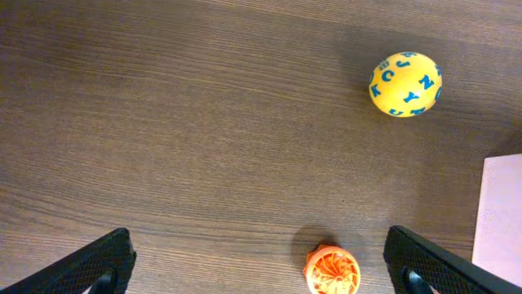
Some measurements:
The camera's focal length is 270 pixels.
[request] I'm trying to figure out where the orange toy is compared to the tips of the gripper fingers. Can you give me x, y, z in meters? The axes follow the camera: x right, y down, z forward.
[reply] (0.067, 0.083, 0.152)
[request] what's the x/y/z offset of the yellow ball from the fingertips in meters? camera axes: x right, y down, z forward
[reply] (0.135, -0.091, 0.151)
